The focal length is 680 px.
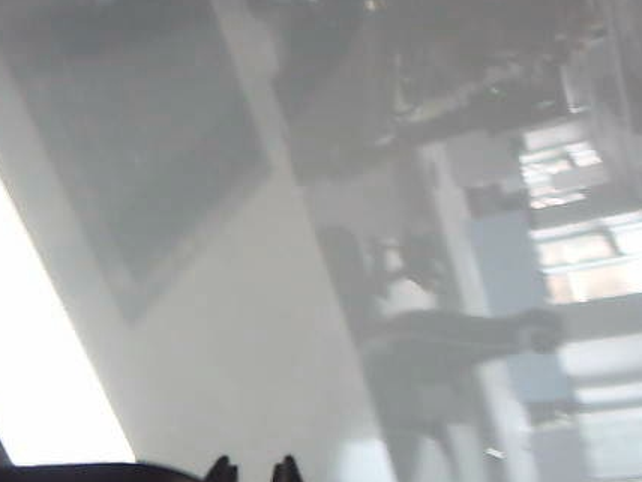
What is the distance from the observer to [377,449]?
38.9cm

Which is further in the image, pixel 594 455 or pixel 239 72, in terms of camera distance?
pixel 594 455

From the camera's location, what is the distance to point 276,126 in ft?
1.051

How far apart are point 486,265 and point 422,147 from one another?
67mm

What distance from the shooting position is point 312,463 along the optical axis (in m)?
0.400

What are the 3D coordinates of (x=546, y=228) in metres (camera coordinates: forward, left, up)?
(0.320, -0.106, 0.006)

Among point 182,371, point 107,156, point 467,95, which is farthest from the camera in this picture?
point 182,371

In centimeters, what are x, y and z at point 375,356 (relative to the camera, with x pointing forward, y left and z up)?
(36.4, -2.9, -6.1)

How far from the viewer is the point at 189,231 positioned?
0.352 meters

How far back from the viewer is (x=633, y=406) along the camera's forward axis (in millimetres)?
350

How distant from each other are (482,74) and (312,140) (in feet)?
0.270

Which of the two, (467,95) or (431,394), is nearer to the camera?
(467,95)

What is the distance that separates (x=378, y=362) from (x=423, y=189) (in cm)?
10.1

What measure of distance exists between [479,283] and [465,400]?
0.229 feet

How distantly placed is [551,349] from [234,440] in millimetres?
187

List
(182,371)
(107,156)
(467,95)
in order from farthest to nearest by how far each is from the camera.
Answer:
(182,371)
(107,156)
(467,95)

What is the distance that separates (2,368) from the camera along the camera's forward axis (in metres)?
0.381

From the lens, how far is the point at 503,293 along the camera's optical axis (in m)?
0.338

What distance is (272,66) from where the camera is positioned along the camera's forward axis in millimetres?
309

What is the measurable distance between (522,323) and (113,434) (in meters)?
0.242

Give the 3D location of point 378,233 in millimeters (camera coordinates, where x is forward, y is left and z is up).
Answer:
(334, -28, 4)

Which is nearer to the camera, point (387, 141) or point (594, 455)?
point (387, 141)

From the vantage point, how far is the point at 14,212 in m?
0.356
